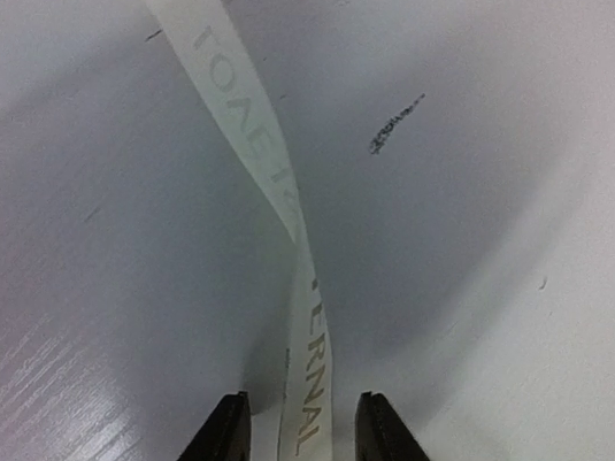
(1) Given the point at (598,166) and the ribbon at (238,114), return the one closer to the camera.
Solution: ribbon at (238,114)
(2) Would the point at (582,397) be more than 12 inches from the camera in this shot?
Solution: no
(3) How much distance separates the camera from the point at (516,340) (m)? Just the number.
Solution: 0.126
